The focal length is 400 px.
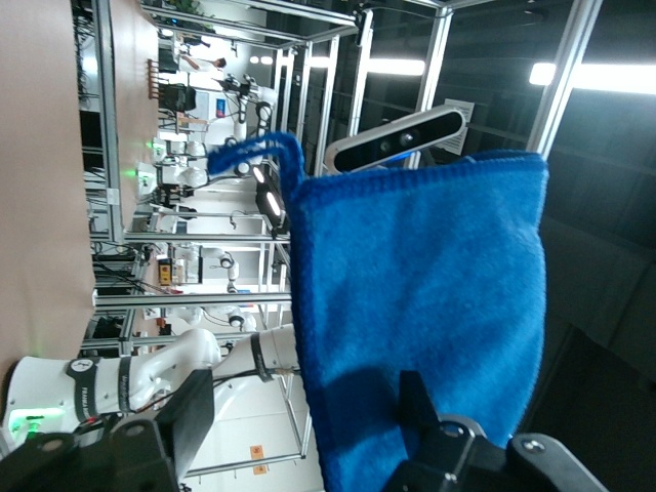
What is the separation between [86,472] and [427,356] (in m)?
0.12

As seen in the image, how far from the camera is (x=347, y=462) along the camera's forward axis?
0.510 feet

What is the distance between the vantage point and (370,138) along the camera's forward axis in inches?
13.19

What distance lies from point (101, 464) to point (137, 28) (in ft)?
9.56

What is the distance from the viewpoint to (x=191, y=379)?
143 millimetres

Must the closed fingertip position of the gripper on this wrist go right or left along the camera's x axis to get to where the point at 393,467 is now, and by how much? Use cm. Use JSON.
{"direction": "right", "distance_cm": 3.6}

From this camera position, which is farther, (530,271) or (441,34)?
(441,34)

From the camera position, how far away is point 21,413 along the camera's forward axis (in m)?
0.74

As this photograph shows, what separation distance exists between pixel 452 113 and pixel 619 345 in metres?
2.26

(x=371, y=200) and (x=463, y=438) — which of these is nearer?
(x=463, y=438)

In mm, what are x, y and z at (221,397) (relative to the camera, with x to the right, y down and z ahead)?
(-234, 314, 847)

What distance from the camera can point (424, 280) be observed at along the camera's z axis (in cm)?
15.6

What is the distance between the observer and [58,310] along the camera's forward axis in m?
1.03

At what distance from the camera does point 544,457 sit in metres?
0.10

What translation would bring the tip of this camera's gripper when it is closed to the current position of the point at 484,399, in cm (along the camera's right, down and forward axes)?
(7.7, 0.2, 0.7)

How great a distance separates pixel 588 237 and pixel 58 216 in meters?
2.41

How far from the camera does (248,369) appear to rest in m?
0.88

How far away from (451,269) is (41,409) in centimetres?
89.7

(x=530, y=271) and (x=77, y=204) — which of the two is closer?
(x=530, y=271)

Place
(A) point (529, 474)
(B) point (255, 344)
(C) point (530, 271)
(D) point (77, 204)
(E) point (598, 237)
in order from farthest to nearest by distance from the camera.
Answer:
(E) point (598, 237)
(D) point (77, 204)
(B) point (255, 344)
(C) point (530, 271)
(A) point (529, 474)

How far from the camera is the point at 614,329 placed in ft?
6.70

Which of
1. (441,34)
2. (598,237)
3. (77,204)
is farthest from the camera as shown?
(598,237)

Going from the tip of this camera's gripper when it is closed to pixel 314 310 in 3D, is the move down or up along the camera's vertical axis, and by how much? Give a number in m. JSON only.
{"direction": "up", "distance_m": 0.041}

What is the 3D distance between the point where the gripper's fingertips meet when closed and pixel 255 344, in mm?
773

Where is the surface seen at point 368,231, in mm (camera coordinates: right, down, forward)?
(13, -7, 143)

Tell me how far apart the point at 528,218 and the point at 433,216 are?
46mm

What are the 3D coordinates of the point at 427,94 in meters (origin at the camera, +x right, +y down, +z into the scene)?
(0.345, -0.555, 1.410)
